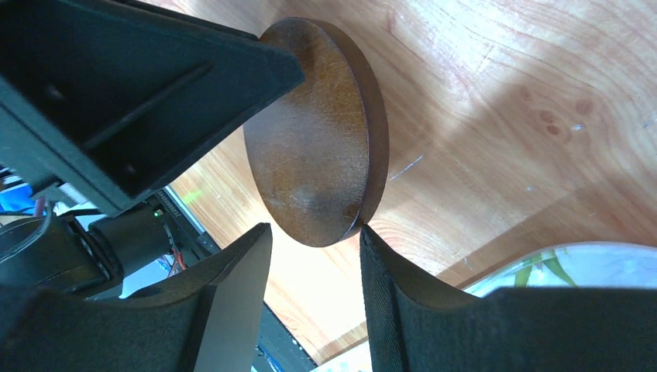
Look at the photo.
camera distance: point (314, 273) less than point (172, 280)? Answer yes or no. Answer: No
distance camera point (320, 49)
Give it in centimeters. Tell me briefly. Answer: 13.5 cm from the camera.
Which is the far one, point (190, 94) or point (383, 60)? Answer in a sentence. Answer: I'd go with point (383, 60).
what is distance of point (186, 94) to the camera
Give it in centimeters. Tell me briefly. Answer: 11.7 cm.
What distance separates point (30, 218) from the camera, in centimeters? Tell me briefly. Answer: 26.9 cm or so.
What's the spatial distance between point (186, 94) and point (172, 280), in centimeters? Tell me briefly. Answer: Estimated: 6.6 cm.
